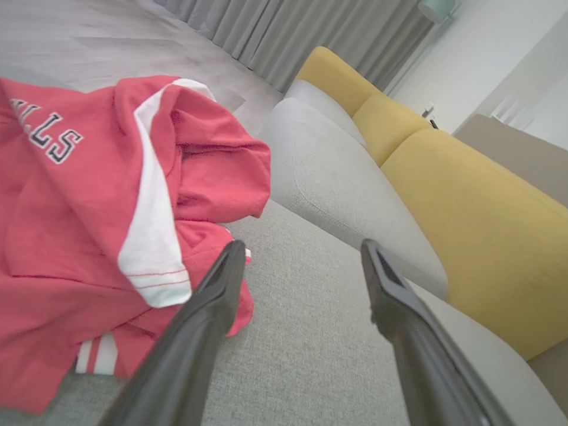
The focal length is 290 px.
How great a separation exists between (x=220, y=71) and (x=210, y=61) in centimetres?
18.2

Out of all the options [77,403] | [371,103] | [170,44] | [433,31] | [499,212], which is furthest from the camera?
[433,31]

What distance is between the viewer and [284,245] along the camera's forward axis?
12.90 inches

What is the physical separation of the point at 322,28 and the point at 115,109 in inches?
140.80

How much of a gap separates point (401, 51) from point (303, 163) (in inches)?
127.96

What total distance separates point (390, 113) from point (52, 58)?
1.79 metres

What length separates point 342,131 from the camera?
1383 millimetres

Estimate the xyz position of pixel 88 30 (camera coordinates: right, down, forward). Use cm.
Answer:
(-96.7, -90.5, 147.2)

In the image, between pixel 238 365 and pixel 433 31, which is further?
pixel 433 31

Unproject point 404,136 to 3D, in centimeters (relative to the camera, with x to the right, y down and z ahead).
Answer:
(69.1, -43.4, 162.1)

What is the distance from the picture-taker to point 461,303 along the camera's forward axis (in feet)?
2.46

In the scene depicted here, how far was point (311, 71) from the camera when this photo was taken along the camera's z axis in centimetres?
263.7

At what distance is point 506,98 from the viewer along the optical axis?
1.59 m

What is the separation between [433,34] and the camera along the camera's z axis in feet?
9.69

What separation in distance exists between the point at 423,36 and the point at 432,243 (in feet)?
10.35

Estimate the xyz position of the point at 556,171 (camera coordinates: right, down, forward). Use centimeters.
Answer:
(106.1, -16.5, 103.7)

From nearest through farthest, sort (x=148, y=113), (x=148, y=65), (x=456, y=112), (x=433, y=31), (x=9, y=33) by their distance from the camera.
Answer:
1. (x=148, y=113)
2. (x=9, y=33)
3. (x=148, y=65)
4. (x=456, y=112)
5. (x=433, y=31)

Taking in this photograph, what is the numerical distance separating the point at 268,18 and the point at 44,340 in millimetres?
3688

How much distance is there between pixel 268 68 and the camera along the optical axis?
337.0 centimetres

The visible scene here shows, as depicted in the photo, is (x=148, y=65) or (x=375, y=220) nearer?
(x=375, y=220)

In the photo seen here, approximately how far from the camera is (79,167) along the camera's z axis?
152mm

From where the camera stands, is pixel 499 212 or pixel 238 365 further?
pixel 499 212

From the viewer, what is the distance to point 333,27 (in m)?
3.14
